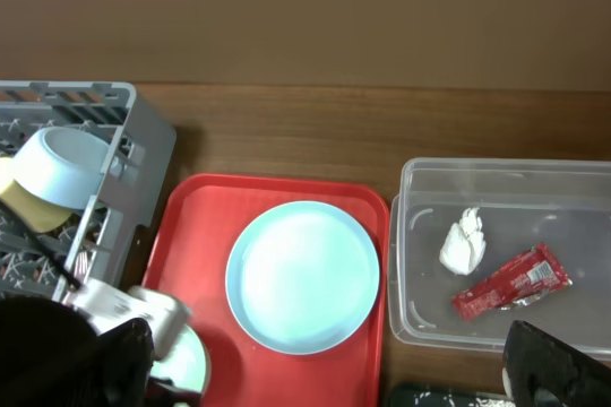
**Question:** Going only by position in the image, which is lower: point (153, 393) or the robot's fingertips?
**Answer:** Point (153, 393) is lower in the image.

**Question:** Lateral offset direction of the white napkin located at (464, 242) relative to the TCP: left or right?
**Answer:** Right, as far as I can tell.

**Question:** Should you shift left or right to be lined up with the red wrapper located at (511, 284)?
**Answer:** My answer: right.

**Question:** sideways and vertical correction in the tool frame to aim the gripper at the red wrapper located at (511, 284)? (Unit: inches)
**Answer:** To center the red wrapper located at (511, 284) on the tool axis, the gripper moves 8.1 in right and 7.3 in down.

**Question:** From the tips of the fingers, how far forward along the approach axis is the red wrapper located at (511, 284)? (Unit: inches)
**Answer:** 10.5 in forward.

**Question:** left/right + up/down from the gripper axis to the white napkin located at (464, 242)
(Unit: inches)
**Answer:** Move the gripper 6.0 in right and 5.6 in down.

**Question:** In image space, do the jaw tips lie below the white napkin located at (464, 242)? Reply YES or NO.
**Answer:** YES.

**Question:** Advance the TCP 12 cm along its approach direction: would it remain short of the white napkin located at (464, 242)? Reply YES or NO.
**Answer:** YES.

